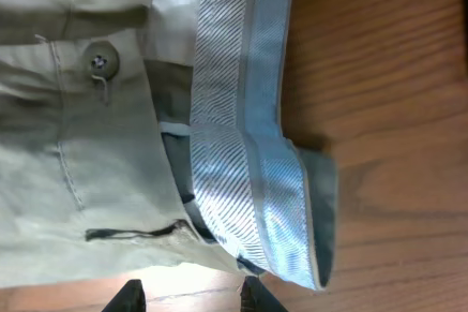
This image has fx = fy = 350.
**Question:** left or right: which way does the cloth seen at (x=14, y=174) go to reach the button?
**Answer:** right

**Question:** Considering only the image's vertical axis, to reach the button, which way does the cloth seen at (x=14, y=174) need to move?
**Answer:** up

